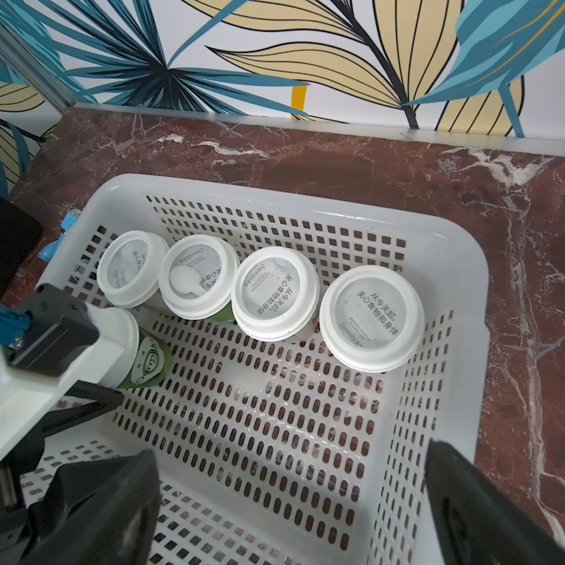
### Splitting the photo into two halves along a vertical line through the gripper, is the yogurt cup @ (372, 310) found in the left or right part?
Right

### Hit the yogurt cup from its left side, as seen in the image: would it move toward the picture's middle?
No

